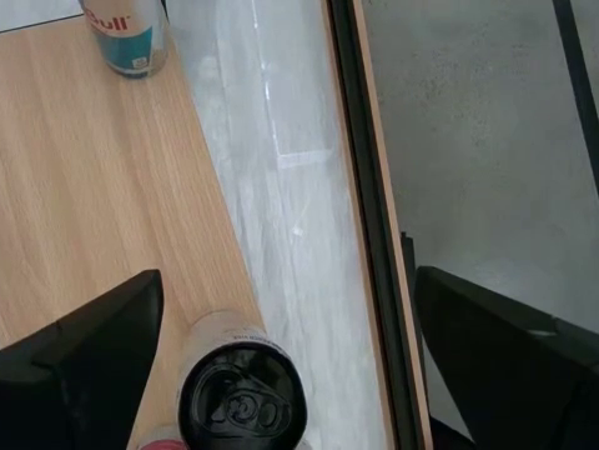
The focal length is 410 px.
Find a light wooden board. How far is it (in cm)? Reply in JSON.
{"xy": [91, 199], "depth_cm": 32.1}
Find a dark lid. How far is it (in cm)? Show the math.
Pixel: (241, 401)
Edges: (181, 396), (303, 396)
Size in pixels = 303 - 181 = 122 px
True size: about 5.0 cm
Depth = focal length * true size / size in pixels = 410 * 5.0 / 122 = 16.8 cm
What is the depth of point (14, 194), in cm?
31.5
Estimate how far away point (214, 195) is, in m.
0.333
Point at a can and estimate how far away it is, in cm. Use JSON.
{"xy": [127, 20], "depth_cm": 25.5}
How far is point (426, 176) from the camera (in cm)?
131.1
